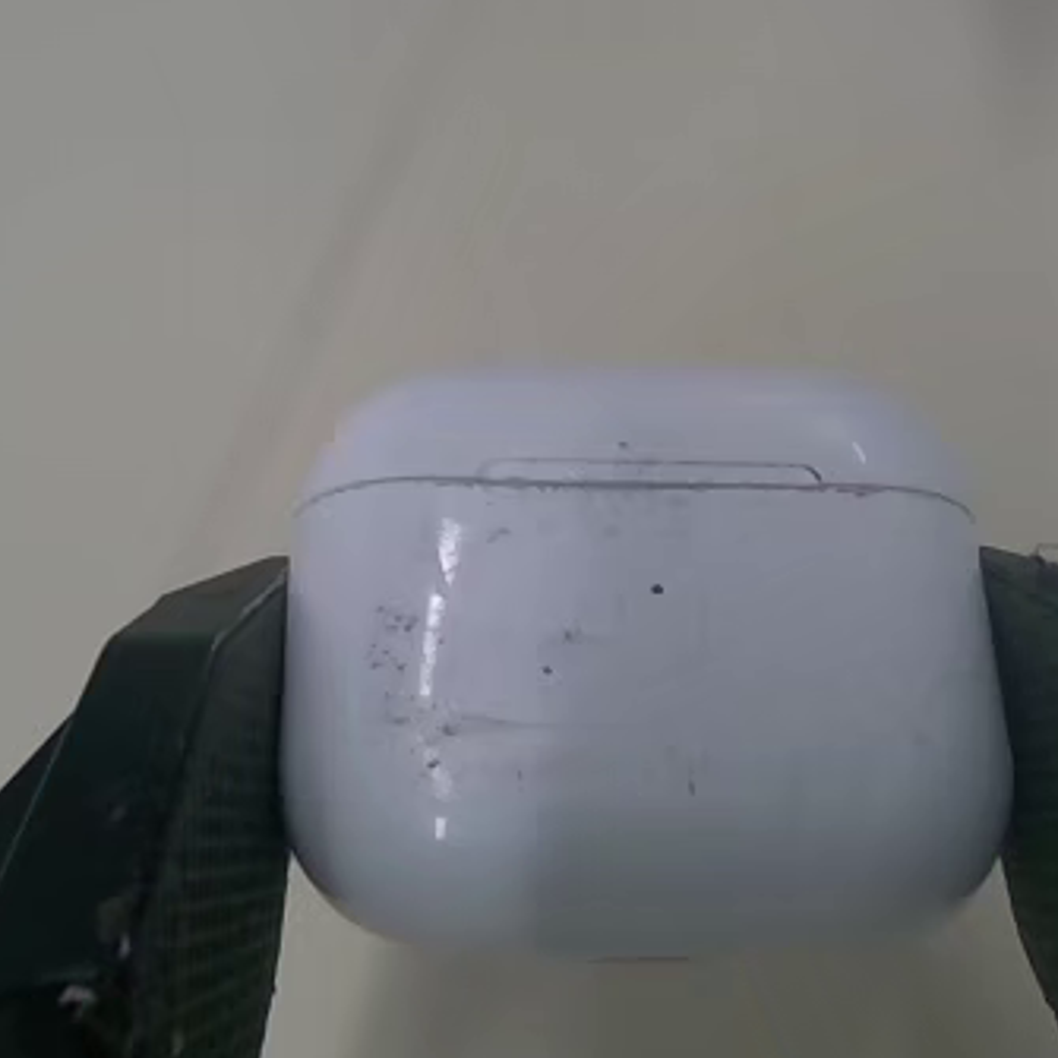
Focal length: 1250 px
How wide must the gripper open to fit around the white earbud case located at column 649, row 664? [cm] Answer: It's about 4.8 cm across.
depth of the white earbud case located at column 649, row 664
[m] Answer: About 0.079 m from the camera.
